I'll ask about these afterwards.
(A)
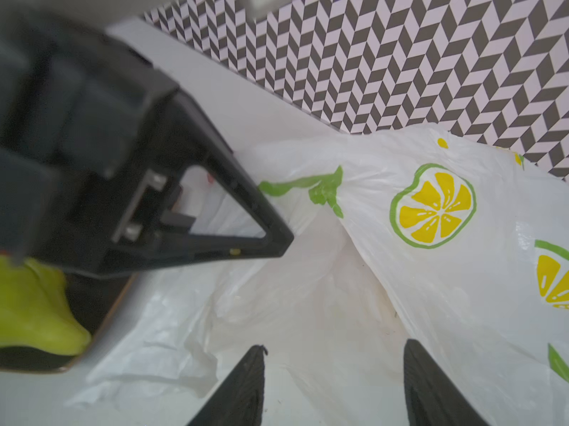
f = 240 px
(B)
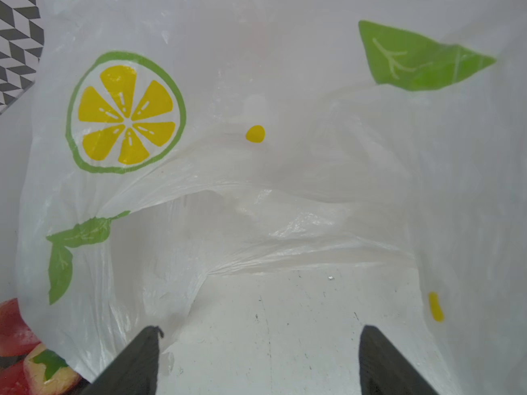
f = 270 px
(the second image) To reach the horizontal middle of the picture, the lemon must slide right.
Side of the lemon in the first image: right.
